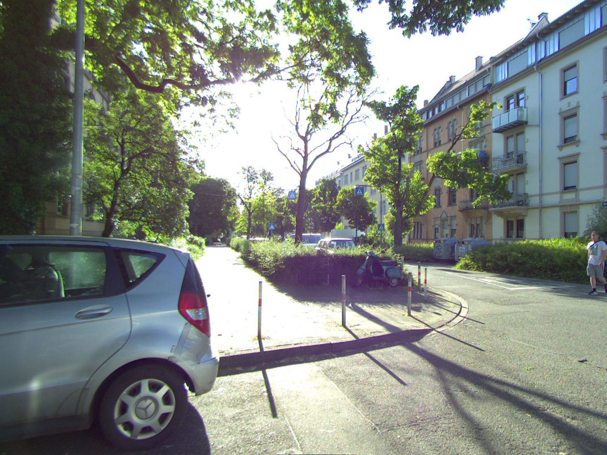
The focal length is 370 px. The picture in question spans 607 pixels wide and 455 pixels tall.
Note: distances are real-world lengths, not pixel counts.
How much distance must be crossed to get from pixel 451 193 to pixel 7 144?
127 feet

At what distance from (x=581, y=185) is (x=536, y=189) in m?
3.70

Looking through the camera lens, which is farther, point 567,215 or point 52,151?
point 567,215

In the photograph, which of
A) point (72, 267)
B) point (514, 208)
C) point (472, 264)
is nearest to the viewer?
point (72, 267)

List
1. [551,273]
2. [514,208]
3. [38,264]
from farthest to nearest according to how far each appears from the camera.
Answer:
[514,208]
[551,273]
[38,264]

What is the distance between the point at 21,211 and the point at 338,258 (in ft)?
26.0

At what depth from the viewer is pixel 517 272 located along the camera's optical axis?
1635cm

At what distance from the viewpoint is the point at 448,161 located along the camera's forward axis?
90.1 ft

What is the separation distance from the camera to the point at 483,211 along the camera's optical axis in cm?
3389

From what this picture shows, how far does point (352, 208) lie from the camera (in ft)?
128

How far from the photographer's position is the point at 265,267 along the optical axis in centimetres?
1369

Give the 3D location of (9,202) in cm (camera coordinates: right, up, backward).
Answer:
(-614, 50, -810)

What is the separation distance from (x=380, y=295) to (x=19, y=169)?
883cm

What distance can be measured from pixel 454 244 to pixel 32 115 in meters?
20.9

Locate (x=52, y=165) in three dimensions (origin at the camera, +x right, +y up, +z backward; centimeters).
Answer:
(-558, 134, -857)

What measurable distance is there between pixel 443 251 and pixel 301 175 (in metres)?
12.6

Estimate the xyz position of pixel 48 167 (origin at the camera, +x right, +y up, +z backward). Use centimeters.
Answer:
(-571, 129, -864)

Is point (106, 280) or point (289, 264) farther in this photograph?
point (289, 264)

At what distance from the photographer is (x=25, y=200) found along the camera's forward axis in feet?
27.5

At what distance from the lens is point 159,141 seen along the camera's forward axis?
1939cm

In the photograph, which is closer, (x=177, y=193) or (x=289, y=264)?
(x=289, y=264)

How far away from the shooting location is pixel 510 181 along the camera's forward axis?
29.4m

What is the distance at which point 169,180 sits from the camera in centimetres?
2068
